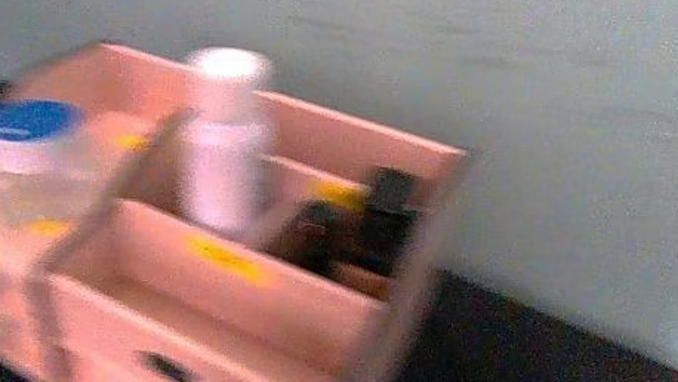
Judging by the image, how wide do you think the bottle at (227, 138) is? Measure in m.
roughly 0.045 m

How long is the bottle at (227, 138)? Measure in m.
Best guess, 0.099 m.

